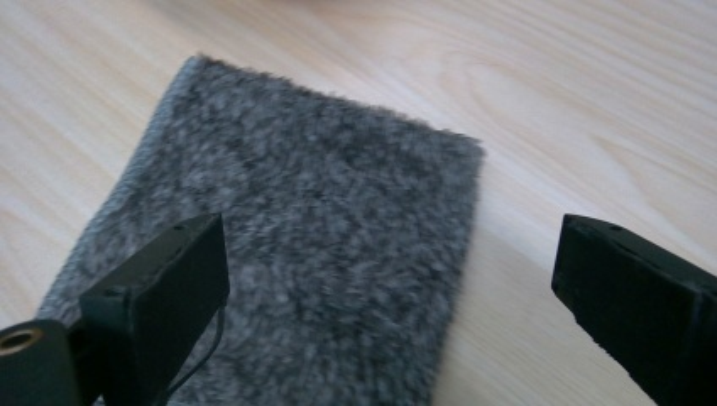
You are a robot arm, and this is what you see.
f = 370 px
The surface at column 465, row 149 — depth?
148 millimetres
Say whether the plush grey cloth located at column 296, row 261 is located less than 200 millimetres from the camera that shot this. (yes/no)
Yes
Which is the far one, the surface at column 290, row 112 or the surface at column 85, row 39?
The surface at column 85, row 39
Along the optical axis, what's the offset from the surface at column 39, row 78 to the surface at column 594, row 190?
-29 millimetres
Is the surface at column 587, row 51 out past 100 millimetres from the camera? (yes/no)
Yes
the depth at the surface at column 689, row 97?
178 millimetres
